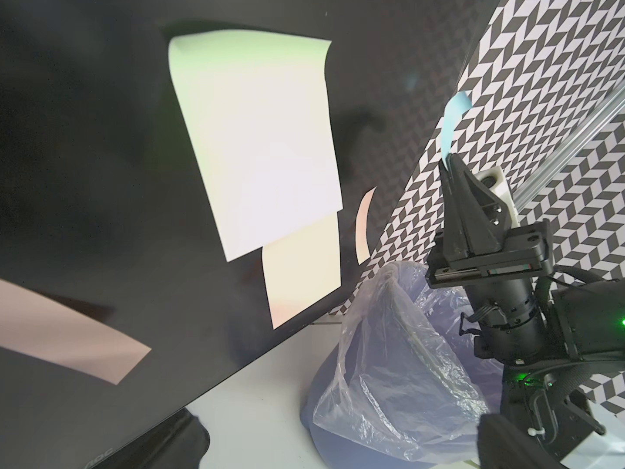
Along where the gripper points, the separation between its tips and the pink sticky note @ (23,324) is 1.4cm.
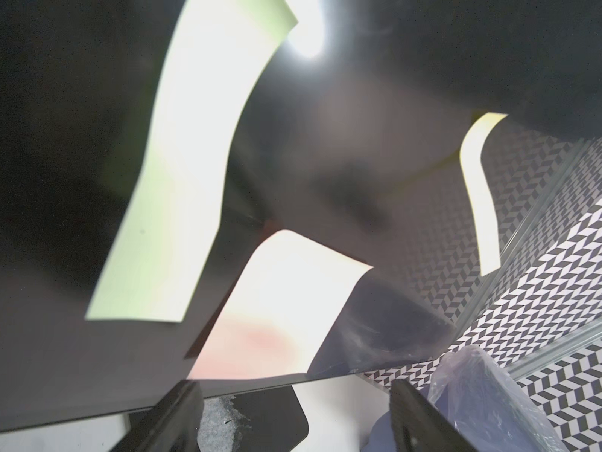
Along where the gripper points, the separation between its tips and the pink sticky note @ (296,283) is 3.5cm.
